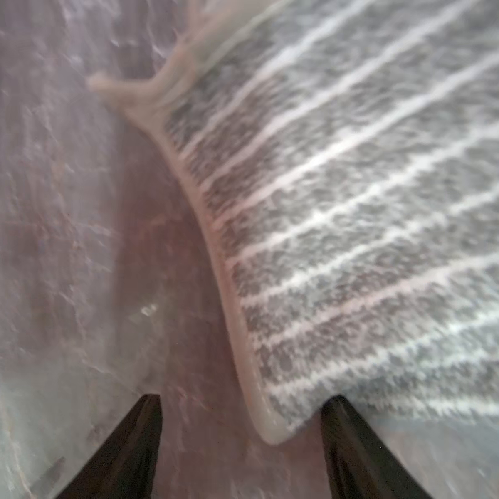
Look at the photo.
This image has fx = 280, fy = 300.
From the fingertips, how would one move along the gripper's axes to arrive at the grey fuzzy cloth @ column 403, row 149? Use a full sentence.
Answer:
The move is 3.7 cm right, 7.8 cm up and 0.5 cm forward.
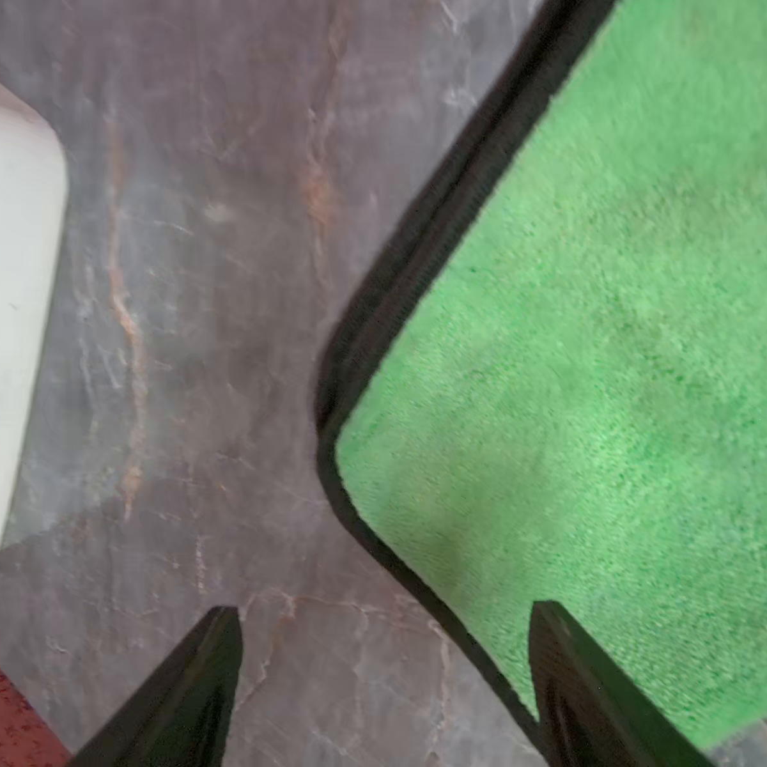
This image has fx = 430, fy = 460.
From the fingertips, how would one move along the gripper's axes to arrive at the green cloth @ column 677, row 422? Use a full sentence.
Answer:
The move is 8.0 cm right, 2.5 cm up and 3.8 cm forward.
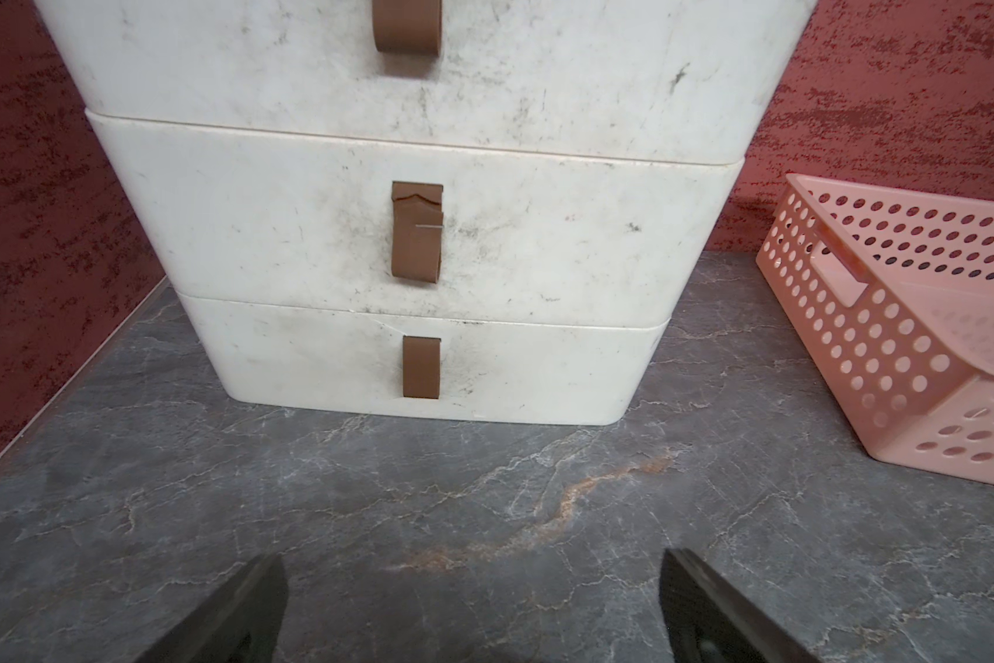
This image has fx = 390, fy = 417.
From the fingertips, how would one move along the gripper's axes to arrive at the pink perforated basket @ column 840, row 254? Use a full sentence.
Answer:
The move is 26.6 cm right, 1.6 cm up and 21.9 cm forward.
